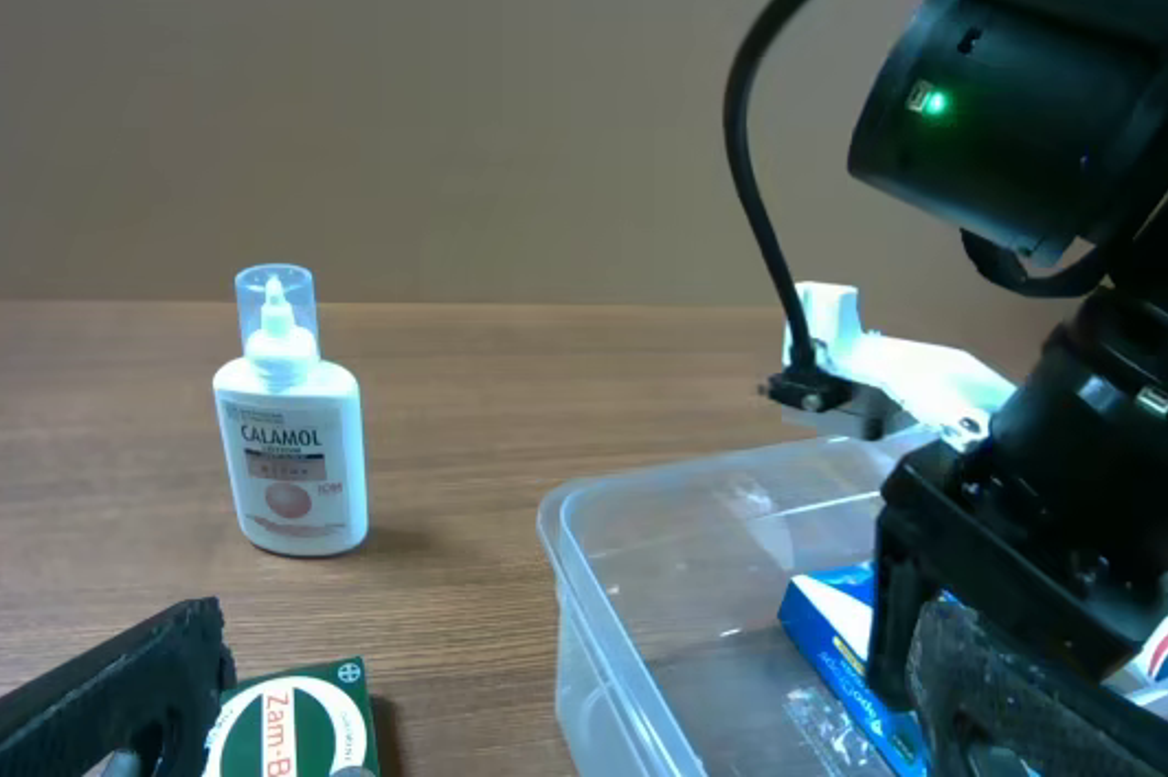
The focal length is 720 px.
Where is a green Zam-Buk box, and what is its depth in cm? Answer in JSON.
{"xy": [290, 732], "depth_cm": 23.6}
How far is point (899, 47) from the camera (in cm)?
17.6
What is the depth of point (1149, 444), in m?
0.165
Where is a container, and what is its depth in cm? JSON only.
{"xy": [681, 543], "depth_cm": 29.1}
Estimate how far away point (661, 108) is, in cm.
57.2
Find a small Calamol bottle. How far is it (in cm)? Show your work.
Location: (286, 393)
Endpoints: (221, 421), (357, 400)
Size in pixels = √((357 − 221)² + (421 − 400)²) = 138 px
Actual size ≈ 6.0 cm
Distance = focal length × actual size ÷ size in pixels = 720 × 6.0 ÷ 138 = 31.3 cm
